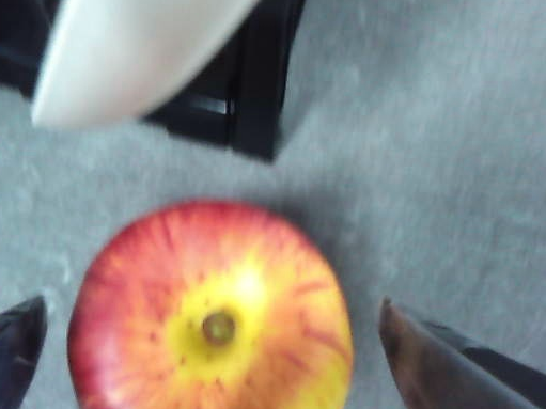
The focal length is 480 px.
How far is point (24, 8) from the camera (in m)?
0.185
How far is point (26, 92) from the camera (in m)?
0.193
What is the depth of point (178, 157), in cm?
18.6
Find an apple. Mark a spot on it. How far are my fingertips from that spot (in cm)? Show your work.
Where the fingertips would meet: at (215, 309), depth ≈ 13.4 cm
Apple: at (211, 335), depth ≈ 10.5 cm
Forward = object depth - fingertip depth = 10.5 - 13.4 = -2.9 cm
Right of the fingertips ≈ -0.1 cm
Down from the fingertips ≈ 0.0 cm
Total distance = √(forward² + right² + down²) = √((-2.9)² + (-0.1)² + 0.0²) = 2.9 cm
